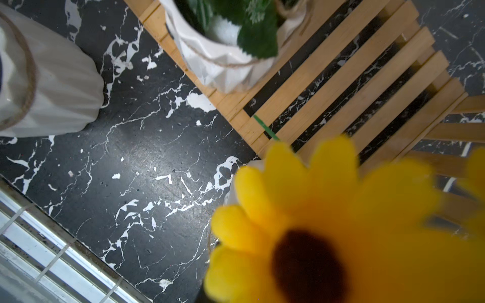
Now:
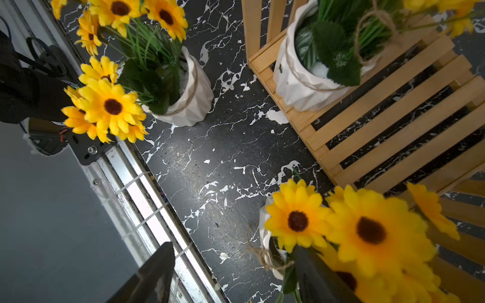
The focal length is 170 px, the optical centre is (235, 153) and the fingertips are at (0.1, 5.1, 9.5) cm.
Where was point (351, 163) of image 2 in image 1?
[297, 148]
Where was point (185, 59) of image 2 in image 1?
out of view
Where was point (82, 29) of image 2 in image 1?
out of view
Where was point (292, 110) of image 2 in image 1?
[215, 92]
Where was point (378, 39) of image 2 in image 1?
out of view
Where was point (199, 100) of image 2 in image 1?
[55, 95]
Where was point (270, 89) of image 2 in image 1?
[180, 64]
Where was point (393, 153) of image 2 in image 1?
[340, 131]
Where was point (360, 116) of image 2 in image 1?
[302, 89]
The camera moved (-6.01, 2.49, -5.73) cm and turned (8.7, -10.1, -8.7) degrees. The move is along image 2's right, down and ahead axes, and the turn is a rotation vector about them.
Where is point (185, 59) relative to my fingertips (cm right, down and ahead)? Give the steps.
Same point in image 1: out of view, so can't triangulate
Estimated depth ≈ 19.5 cm
Right of the camera ≈ -5.8 cm
Down from the camera ≈ -10.1 cm
From the fingertips = (right, down, depth) − fingertips = (-5.8, -10.1, 19.5) − (0.1, 5.1, 9.5) = (-5.9, -15.2, 10.0) cm
If I closed now, would that point be between the fingertips? no
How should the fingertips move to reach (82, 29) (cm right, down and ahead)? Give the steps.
Same point in image 1: out of view, so can't triangulate
Estimated depth ≈ 15.7 cm
Right of the camera ≈ -14.1 cm
Down from the camera ≈ -10.7 cm
From the fingertips = (right, down, depth) − fingertips = (-14.1, -10.7, 15.7) − (0.1, 5.1, 9.5) = (-14.2, -15.8, 6.2) cm
If I closed now, would that point be between the fingertips? no
